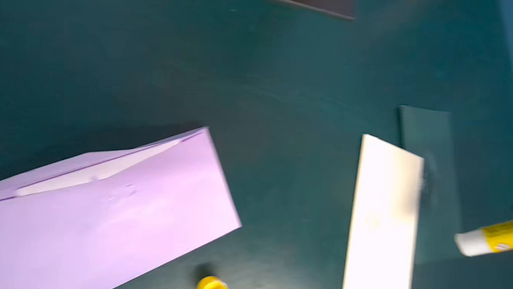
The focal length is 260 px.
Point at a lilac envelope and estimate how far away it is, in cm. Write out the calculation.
Location: (72, 227)
Edges: (69, 158), (124, 282)
Size in the image = √((124 − 69)² + (282 − 158)²) = 136 px
Real size ≈ 11.8 cm
Depth = focal length × real size / size in the image = 260 × 11.8 / 136 = 22.6 cm
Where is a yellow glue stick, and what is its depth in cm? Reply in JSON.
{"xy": [504, 236], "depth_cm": 26.4}
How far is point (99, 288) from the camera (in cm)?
23.1
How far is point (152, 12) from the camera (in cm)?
27.3
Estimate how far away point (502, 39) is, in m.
0.506
